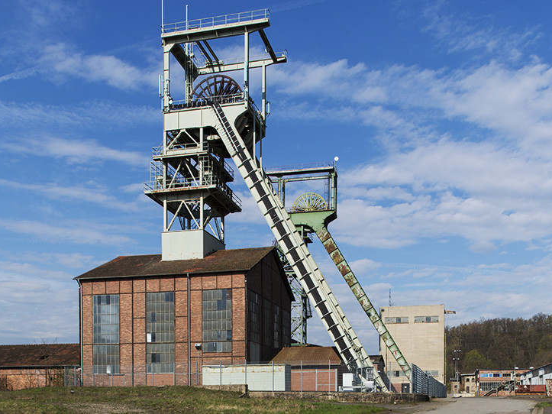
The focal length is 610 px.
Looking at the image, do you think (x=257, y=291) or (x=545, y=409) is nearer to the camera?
(x=545, y=409)

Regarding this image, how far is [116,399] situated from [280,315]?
22135 mm

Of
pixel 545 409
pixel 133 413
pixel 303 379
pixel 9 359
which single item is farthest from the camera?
pixel 9 359

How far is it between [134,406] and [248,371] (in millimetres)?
12827

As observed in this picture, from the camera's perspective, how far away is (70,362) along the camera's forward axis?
144 ft

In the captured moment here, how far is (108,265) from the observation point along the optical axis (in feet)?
144

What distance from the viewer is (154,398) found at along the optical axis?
27.3 meters

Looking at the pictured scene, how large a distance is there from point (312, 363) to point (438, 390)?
21911 millimetres

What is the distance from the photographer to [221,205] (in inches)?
1778

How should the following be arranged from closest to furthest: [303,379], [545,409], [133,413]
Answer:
[133,413] → [545,409] → [303,379]

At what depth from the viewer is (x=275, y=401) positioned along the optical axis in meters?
26.8

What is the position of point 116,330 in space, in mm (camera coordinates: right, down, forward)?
(-10587, 8182, 40331)

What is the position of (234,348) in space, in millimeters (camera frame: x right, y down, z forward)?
(-2647, 8930, 38226)

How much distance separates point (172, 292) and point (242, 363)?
6.65m

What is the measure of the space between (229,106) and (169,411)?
25.5 meters

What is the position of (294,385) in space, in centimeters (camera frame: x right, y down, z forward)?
(112, 1093, 3711)

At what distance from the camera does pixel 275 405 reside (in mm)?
24909

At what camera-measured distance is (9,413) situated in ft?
62.7

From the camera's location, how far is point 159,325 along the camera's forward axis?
1563 inches

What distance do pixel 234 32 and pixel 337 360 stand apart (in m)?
24.1

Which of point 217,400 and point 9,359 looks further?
point 9,359

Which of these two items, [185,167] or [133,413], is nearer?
[133,413]

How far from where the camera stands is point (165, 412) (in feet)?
71.6
